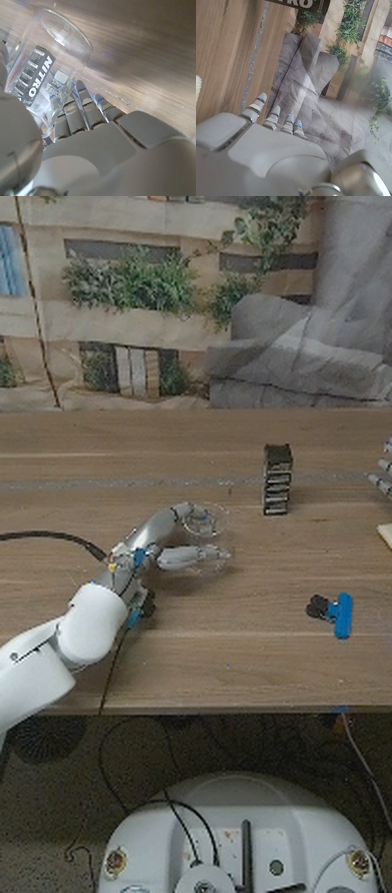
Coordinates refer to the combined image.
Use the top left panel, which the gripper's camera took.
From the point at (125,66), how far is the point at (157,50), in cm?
Approximately 4.5 cm.
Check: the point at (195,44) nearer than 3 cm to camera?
no
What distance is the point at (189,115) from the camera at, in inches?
I'd estimate 6.3 in.
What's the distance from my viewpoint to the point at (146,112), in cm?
Estimated at 28.1 cm.
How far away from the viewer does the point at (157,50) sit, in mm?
I'd say 83 mm.
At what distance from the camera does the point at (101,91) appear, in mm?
About 368 mm from the camera.
